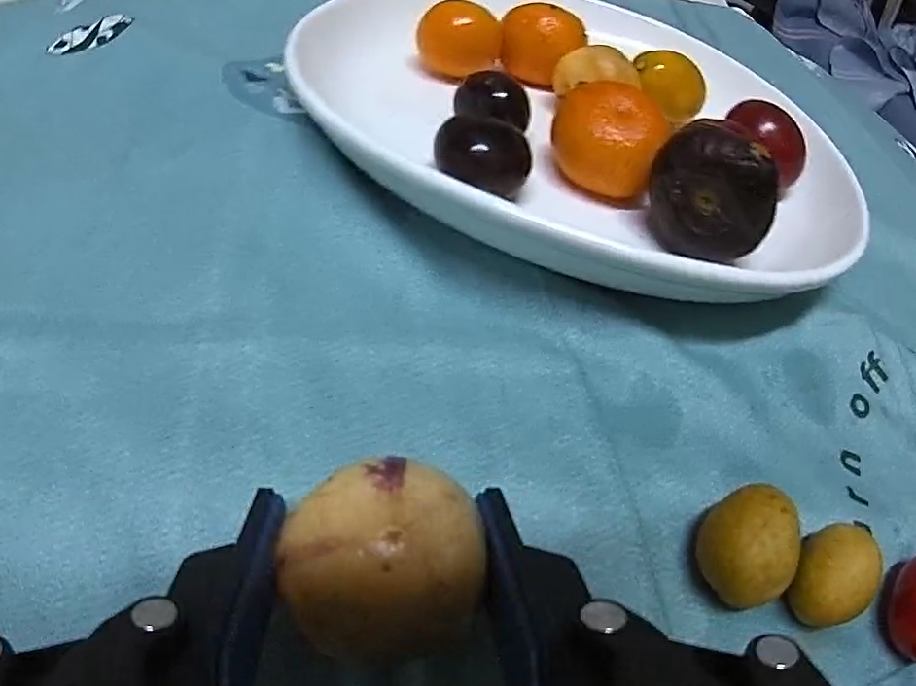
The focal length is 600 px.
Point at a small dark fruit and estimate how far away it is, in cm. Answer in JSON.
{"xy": [481, 153], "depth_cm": 17.6}
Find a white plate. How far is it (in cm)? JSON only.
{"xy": [357, 78], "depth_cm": 23.4}
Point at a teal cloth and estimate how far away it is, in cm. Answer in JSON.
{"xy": [82, 297], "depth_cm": 16.1}
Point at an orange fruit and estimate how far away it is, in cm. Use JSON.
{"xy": [611, 130], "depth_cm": 18.1}
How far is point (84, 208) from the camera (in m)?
0.19
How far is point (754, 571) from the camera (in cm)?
10.4
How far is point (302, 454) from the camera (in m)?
0.14
